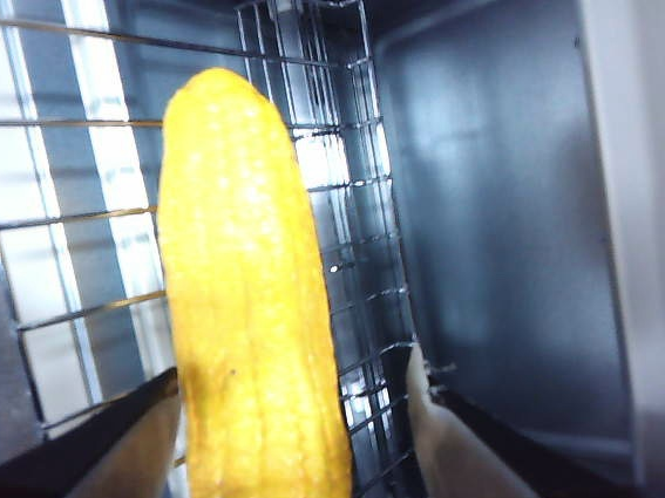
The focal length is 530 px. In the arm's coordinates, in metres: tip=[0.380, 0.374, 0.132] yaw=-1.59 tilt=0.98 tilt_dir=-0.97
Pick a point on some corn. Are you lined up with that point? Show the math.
Corn: at (249, 329)
Spot straight below the gripper: (298, 381)
Offset right in the picture ≈ -0.014 m
Offset up in the picture ≈ 0.013 m
Picture right, in the arm's axes = (cos(yaw), sin(yaw)) = (cos(-1.59), sin(-1.59)) = (-0.019, -1.000)
Picture up, in the arm's axes = (-sin(yaw), cos(yaw)) = (1.000, -0.019)
Move = offset right · picture right + offset up · picture up = -0.014 · (-0.019, -1.000) + 0.013 · (1.000, -0.019) = (0.013, 0.014) m
New position = tip + move = (0.380, 0.374) + (0.013, 0.014) = (0.393, 0.388) m
Length of the move = √(0.013² + 0.014²) = 0.019 m
Lined up (within 0.02 m)? 0.019 < 0.02, so yes
